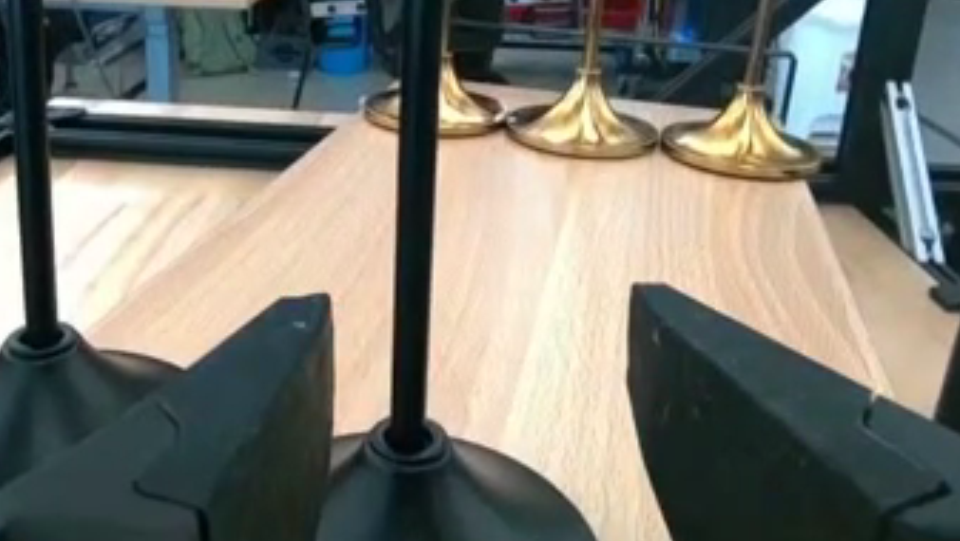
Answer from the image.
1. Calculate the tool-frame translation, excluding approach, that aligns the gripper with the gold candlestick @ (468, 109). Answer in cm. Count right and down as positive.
(2, 6)
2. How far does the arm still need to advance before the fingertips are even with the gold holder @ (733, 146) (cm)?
27
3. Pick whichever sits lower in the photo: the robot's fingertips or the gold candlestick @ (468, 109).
the robot's fingertips
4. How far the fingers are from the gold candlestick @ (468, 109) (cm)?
31
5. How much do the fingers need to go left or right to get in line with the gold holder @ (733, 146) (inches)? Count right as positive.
5
